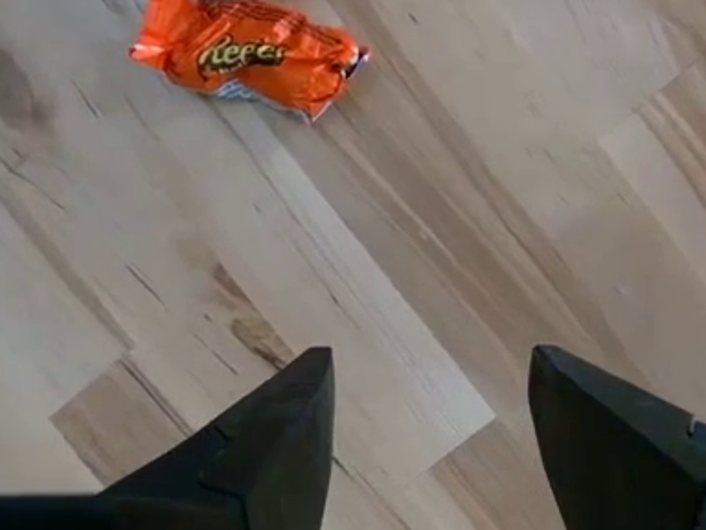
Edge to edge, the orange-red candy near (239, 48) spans thirty-two millimetres.
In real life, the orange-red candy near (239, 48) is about seventy-one millimetres long.
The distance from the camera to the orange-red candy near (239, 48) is one hundred ninety-two millimetres.
